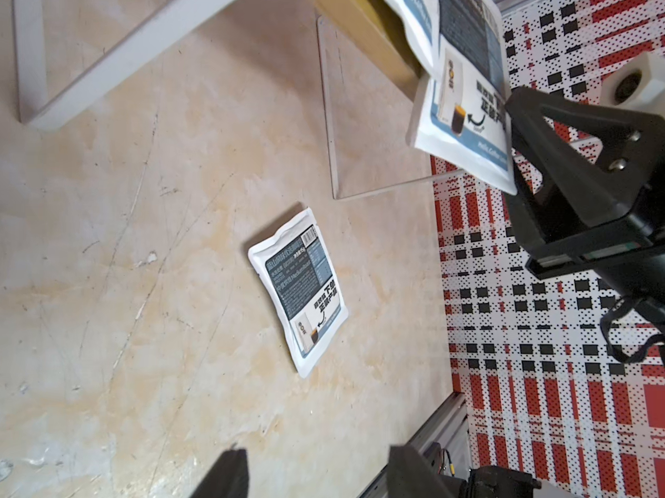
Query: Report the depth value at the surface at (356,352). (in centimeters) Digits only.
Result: 41.1
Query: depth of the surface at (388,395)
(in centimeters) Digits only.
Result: 46.7
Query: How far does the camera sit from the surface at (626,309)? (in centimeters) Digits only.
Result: 22.9
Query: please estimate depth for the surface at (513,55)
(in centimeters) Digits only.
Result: 73.5
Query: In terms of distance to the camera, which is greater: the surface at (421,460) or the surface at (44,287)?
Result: surface at (44,287)
